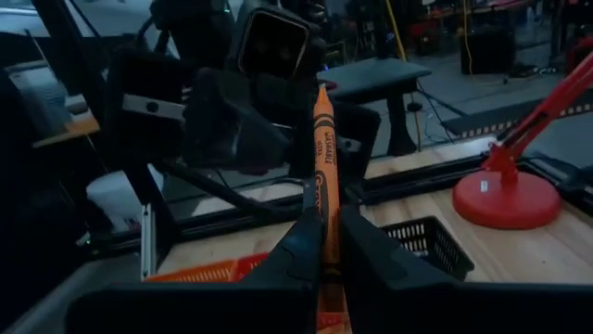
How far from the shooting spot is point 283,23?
206 millimetres

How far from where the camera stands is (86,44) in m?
0.51

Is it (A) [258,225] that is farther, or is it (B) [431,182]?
(A) [258,225]

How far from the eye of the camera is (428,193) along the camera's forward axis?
583 mm

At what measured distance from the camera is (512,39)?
3.72 meters

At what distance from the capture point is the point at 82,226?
2268mm

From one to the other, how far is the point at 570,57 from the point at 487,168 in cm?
405.7

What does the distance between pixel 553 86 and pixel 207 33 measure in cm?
406.8

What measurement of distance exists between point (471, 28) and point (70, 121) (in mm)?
4583

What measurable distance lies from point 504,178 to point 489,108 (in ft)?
10.14

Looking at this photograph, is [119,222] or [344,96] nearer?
[344,96]

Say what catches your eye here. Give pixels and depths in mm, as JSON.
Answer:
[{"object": "orange crayon", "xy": [323, 176], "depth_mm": 109}]

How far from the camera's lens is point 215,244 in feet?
2.00

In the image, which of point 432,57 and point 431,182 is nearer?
point 431,182

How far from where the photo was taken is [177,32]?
0.801 feet

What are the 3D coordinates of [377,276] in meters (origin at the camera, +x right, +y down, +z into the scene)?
(0.017, 0.023, 0.064)

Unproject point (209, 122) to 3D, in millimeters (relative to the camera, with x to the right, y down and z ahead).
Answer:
(-52, -26, 174)

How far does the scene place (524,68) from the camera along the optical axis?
12.196 ft
